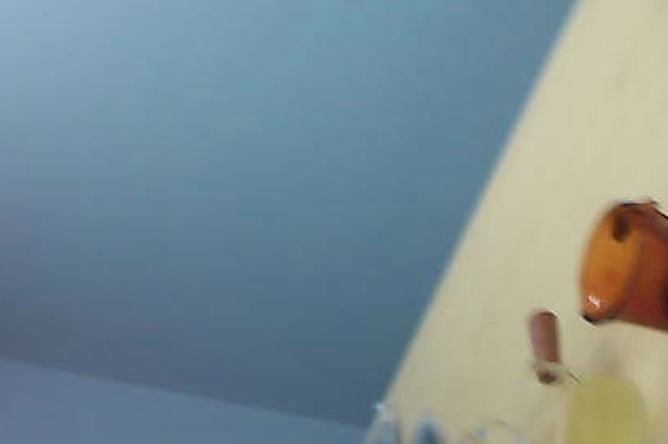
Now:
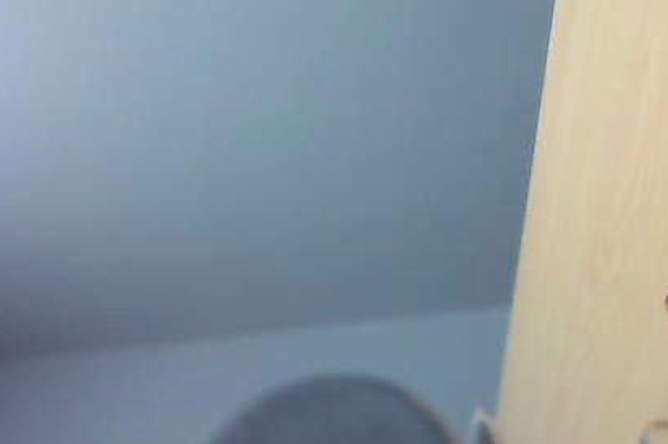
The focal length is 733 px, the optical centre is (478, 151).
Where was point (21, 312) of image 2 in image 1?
out of view
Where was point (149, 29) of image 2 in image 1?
[143, 49]
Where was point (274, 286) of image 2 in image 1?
[150, 327]
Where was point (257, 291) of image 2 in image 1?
[132, 327]
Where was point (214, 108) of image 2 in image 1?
[170, 138]
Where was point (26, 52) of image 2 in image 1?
[22, 30]
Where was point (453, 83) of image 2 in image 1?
[395, 189]
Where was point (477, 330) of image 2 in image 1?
[331, 437]
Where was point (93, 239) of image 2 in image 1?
out of view
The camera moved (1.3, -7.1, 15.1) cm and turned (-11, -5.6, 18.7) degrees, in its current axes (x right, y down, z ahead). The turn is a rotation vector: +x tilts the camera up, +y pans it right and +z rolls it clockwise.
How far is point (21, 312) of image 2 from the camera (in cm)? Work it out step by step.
In image 1: out of view, so can't triangulate
Depth ~ 231.3 cm
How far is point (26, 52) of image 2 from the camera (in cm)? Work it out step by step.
In image 1: (22, 30)
Lens distortion: small
Without the rotation = (22, 30) rotated by (11, 5.6, -18.7) degrees = (67, 34)
Parallax in x = 67 - 26 = 41 px
Pixels from centre = 67 - 478 = -411 px
Depth = (focal length * move right - pixels from centre * move ahead) / parallax = (733 * 1.3 - (-411) * 15.1) / 41 = (952.9 - (-6206.1)) / 41 = 7159 / 41 = 174.6 cm
